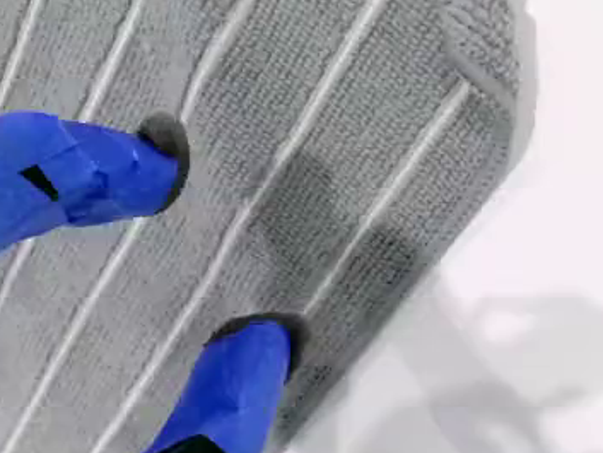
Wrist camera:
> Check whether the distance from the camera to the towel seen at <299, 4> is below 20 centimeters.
Yes.
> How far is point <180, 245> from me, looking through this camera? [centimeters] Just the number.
19.7
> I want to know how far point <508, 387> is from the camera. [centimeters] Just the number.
17.0
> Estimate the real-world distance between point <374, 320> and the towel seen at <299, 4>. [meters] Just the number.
0.073
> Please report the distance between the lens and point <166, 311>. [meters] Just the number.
0.206
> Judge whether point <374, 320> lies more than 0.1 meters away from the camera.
Yes.
